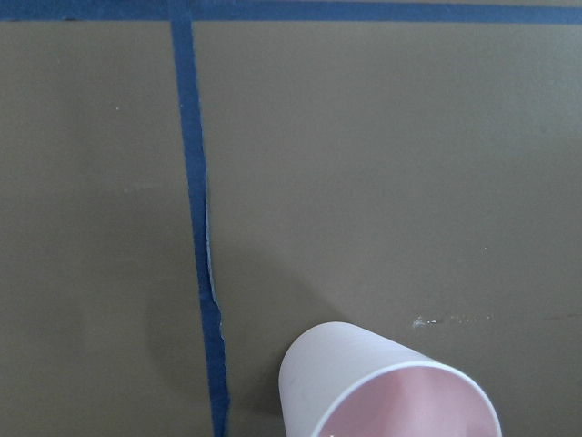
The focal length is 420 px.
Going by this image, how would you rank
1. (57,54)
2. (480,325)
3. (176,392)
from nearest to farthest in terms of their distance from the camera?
1. (57,54)
2. (176,392)
3. (480,325)

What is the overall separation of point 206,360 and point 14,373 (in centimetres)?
8.7

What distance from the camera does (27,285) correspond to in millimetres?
191

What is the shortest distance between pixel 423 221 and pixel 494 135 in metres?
0.066

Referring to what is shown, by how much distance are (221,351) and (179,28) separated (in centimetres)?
15.8

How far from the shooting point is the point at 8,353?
19.1 centimetres

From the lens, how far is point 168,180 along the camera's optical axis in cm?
20.2

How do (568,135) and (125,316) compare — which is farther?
(568,135)

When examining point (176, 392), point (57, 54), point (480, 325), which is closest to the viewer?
point (57, 54)

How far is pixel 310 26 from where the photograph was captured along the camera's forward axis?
21.4 cm

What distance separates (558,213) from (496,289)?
0.061 metres

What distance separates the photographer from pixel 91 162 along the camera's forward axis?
0.194 metres

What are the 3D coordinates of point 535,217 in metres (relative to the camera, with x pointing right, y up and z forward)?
(0.145, 0.002, 0.252)

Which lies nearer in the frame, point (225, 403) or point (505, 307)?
point (225, 403)

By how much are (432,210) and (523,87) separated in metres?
0.091

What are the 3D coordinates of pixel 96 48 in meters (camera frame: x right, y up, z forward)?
(-0.088, 0.078, 0.191)

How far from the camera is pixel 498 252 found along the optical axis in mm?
248

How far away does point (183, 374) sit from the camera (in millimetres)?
210

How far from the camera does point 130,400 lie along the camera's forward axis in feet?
0.672

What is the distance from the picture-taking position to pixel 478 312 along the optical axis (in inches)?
9.74

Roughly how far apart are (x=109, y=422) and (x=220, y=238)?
10.3cm

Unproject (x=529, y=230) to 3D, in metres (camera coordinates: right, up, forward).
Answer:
(0.142, -0.006, 0.252)

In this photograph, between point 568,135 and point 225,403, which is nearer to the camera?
point 225,403
